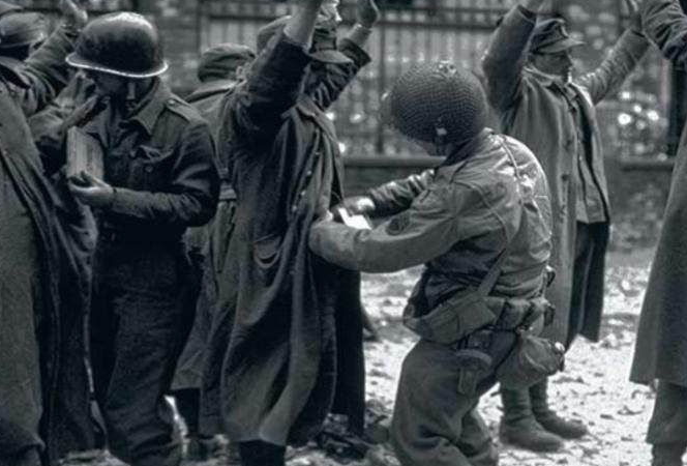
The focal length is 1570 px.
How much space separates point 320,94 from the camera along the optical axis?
20.0ft

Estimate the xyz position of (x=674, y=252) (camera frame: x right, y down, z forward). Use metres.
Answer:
(1.39, 0.08, 6.52)

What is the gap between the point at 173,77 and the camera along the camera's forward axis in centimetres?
1694

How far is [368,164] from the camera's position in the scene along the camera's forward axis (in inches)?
680

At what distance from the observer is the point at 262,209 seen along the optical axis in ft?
18.8

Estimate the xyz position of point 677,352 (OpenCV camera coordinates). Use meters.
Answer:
(1.39, 0.50, 6.47)

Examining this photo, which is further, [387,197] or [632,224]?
[632,224]

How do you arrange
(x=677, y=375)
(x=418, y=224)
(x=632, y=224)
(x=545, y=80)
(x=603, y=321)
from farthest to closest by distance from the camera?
(x=632, y=224), (x=603, y=321), (x=545, y=80), (x=677, y=375), (x=418, y=224)

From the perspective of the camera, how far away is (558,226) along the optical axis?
24.2 ft

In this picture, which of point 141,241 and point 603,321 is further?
point 603,321

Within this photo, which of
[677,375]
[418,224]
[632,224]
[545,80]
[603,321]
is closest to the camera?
[418,224]

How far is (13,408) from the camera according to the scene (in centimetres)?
569

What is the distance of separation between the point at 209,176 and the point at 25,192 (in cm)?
68

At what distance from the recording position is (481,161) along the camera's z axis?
17.6 feet

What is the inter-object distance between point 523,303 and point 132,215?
4.80ft

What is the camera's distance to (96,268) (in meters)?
6.08

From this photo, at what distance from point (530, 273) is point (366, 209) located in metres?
0.62

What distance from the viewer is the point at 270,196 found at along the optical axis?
572cm

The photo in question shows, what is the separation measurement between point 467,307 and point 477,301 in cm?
4

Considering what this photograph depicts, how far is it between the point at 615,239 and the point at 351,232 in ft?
40.7

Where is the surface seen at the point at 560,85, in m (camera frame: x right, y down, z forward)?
(1.08, -0.73, 7.76)

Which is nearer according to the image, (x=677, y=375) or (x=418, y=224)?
(x=418, y=224)

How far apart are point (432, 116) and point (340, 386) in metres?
1.15
